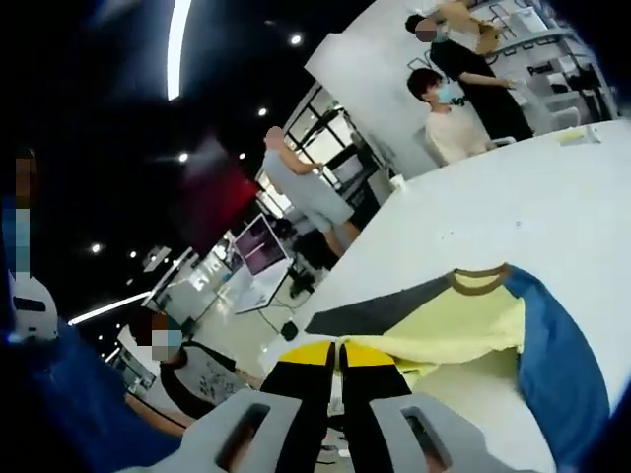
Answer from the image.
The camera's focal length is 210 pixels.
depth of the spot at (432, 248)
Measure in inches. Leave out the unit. 21.1
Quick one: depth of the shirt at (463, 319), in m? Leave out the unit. 0.303
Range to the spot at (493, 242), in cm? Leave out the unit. 37.4
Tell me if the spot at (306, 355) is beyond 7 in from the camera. Nope.
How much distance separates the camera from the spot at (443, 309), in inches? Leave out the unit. 14.1
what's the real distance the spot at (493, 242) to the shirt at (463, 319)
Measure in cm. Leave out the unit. 21.1
